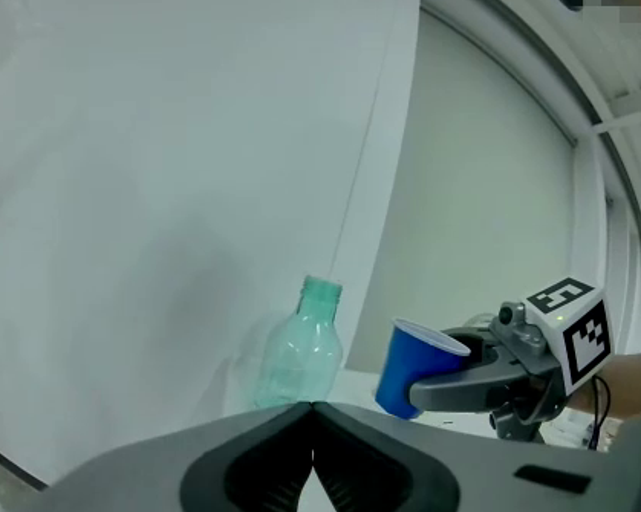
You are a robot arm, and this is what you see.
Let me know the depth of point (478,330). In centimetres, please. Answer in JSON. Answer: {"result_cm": 21.6}
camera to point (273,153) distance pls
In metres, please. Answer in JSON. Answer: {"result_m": 0.481}
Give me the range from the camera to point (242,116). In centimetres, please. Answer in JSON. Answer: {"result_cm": 47.0}
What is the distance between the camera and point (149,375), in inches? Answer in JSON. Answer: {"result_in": 15.2}
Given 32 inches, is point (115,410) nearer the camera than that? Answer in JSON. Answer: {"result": true}
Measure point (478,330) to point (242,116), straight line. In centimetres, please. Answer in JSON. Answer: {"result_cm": 57.8}
